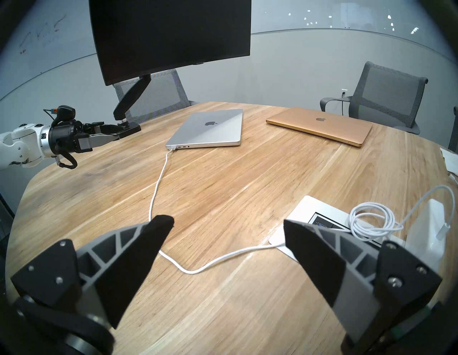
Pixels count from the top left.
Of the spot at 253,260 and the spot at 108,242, the spot at 253,260 is lower.
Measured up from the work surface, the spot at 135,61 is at 24.9 centimeters.
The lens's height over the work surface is 22.5 centimeters.
